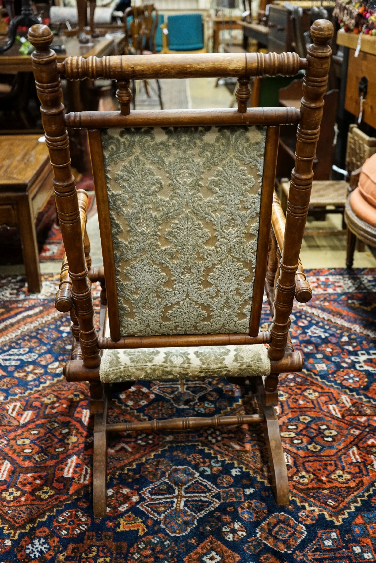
Query: what depth is the spot at pixel (293, 436) at
In metres, please. Just the number.
Result: 2.08
Query: what is the distance from camera to the rolled upholstered seat cushion near (184, 362) minus the distance to the chair top rail near (181, 66)
In metres, please. Just the number.
Result: 0.35
Query: How far back from the lens is the spot at pixel (186, 184)? In metres, please. Just the number.
Result: 1.52
Query: what depth is the spot at pixel (155, 277) at
In metres, please. Just the number.
Result: 1.64
Query: distance from camera to the spot at pixel (65, 189)? In metres, please. Just the number.
Result: 1.50
Query: how far between the rolled upholstered seat cushion near (184, 362) and the chair top rail near (181, 66)
In metres, please. Just the number.
Result: 0.68
